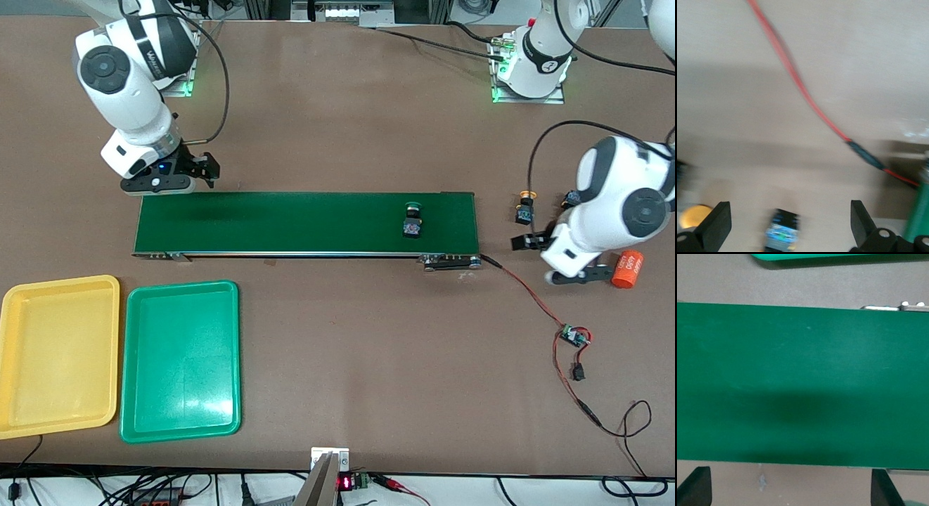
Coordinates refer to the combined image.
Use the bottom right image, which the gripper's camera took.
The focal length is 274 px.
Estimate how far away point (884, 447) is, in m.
0.261
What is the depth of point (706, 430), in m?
0.259
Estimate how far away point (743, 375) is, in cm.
25.3
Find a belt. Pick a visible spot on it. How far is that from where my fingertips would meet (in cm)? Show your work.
Where the fingertips would meet: at (793, 476), depth ≈ 16.4 cm
Belt: at (781, 389), depth ≈ 25.5 cm
Forward = object depth − fingertip depth = 25.5 − 16.4 = 9.1 cm
Right of the fingertips ≈ -1.7 cm
Down from the fingertips ≈ -4.7 cm
Total distance = √(forward² + right² + down²) = √(9.1² + (-1.7)² + (-4.7)²) = 10.4 cm
